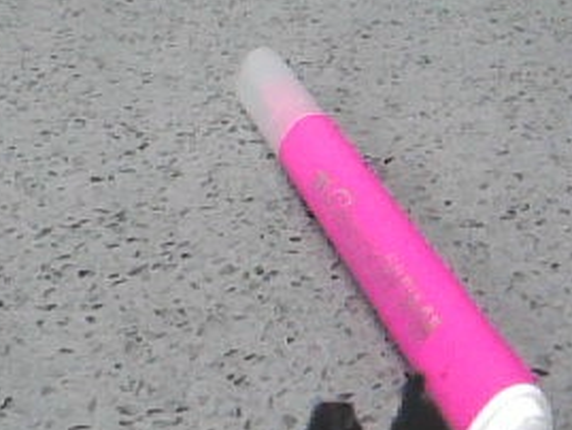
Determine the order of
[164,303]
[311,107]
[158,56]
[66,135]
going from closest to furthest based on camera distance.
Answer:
[164,303] < [311,107] < [66,135] < [158,56]

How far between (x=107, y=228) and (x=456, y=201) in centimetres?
7.5

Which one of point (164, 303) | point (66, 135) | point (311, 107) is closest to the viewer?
point (164, 303)

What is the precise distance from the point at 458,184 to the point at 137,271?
72 millimetres

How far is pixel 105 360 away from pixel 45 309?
21 millimetres

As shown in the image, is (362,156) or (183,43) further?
(183,43)

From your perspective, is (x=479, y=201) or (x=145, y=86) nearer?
(x=479, y=201)

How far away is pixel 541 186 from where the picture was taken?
226 mm

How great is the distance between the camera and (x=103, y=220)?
23.1cm

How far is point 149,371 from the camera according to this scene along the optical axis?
0.192m

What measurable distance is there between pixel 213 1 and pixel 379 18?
0.053 m

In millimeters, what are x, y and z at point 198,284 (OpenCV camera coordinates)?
(-17, 14, 211)

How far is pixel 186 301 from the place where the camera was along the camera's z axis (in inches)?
8.14

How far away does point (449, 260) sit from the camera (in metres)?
0.209

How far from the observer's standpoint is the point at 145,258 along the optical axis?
0.219m

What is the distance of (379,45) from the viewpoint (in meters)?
0.287

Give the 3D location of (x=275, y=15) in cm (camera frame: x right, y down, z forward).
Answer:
(-0.3, -5.9, 30.7)

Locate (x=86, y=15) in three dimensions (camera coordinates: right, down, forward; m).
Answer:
(-0.060, -0.060, 0.318)

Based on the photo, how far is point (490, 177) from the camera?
230mm

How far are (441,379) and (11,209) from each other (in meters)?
0.113

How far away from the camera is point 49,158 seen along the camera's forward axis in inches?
9.98

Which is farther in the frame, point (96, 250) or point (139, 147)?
point (139, 147)

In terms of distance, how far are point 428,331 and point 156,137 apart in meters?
0.107
